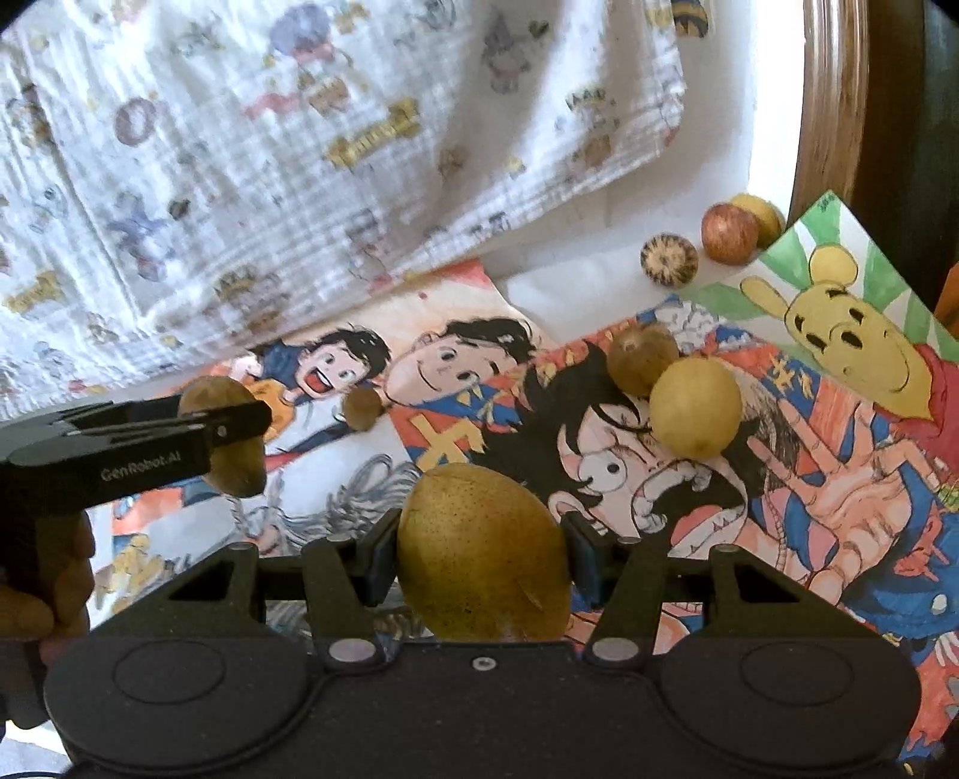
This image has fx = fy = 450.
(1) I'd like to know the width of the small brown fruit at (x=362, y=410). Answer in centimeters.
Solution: 2.8
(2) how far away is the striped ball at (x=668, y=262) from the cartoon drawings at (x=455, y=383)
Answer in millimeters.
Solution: 211
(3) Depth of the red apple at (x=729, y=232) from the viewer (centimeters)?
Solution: 36.5
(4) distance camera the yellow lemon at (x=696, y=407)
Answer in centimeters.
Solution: 22.2
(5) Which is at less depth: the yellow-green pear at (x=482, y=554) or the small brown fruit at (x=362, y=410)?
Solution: yellow-green pear
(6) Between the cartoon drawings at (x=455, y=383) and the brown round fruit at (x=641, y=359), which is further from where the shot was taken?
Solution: cartoon drawings
